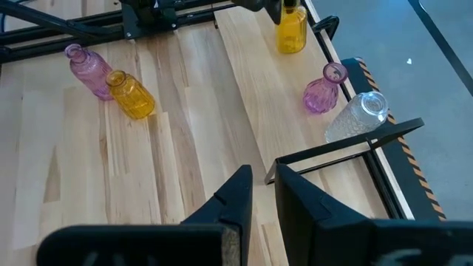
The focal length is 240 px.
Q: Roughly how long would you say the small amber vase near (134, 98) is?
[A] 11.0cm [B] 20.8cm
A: A
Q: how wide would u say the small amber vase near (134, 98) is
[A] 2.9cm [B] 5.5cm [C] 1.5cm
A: B
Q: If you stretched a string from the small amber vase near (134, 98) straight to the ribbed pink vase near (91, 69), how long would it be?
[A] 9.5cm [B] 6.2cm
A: A
